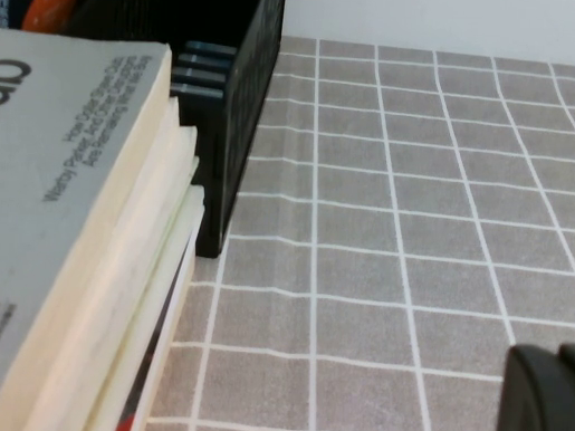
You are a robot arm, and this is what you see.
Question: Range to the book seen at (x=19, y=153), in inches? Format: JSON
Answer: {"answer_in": 8}

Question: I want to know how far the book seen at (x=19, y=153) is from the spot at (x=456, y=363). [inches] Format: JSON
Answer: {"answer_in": 9}

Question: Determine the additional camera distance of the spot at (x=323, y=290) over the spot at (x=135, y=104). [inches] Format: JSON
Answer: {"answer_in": 4}

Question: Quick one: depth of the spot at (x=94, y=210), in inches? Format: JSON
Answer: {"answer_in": 8}

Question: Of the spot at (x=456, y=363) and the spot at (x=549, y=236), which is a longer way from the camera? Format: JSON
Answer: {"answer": "spot at (x=549, y=236)"}

